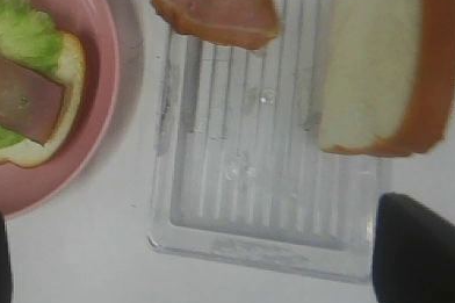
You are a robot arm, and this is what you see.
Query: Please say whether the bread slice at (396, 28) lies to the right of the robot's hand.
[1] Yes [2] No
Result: 1
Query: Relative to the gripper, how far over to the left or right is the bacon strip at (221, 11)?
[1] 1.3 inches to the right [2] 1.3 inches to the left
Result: 1
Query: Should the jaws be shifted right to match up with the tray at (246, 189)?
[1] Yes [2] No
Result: 1
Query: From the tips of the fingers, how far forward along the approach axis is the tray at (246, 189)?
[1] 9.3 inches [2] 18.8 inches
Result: 1
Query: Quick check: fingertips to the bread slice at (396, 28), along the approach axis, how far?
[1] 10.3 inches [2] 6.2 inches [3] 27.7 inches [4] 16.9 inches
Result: 2
